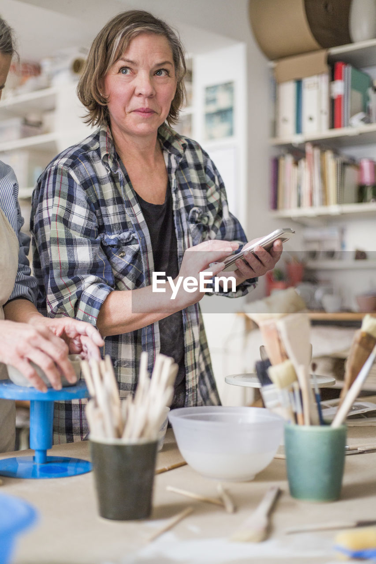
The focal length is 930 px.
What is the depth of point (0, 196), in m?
2.313
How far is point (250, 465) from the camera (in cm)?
173.1
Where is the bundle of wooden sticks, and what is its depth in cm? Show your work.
Position in the image: (131, 408)
Opposite edges: (86, 412), (173, 384)
Apparent size = √((173 - 86)² + (412 - 384)²) = 91 px
Actual size ≈ 15.6 cm
Depth = focal length · actual size / apparent size = 930 · 15.6 / 91 = 159.4 cm
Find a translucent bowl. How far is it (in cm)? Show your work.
Position in the image: (227, 439)
Opposite edges: (174, 433), (278, 445)
Apparent size = √((278 - 174)² + (445 - 433)²) = 105 px
Actual size ≈ 19.5 cm
Depth = focal length · actual size / apparent size = 930 · 19.5 / 105 = 172.7 cm
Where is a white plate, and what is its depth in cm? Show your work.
Position in the image: (255, 382)
Opposite edges: (225, 380), (334, 382)
Apparent size = √((334 - 225)² + (382 - 380)²) = 109 px
Actual size ≈ 25.4 cm
Depth = focal length · actual size / apparent size = 930 · 25.4 / 109 = 216.7 cm
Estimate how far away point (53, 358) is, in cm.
178.5
